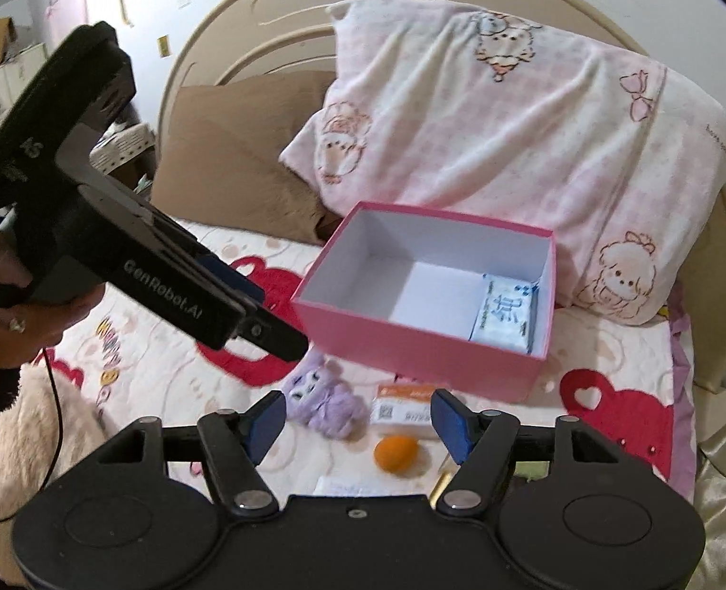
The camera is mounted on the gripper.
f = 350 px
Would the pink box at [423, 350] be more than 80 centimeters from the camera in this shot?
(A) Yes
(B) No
B
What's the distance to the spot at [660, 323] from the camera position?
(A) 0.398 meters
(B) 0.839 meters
A
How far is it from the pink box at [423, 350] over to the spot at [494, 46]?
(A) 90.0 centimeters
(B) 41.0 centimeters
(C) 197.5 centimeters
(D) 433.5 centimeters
B
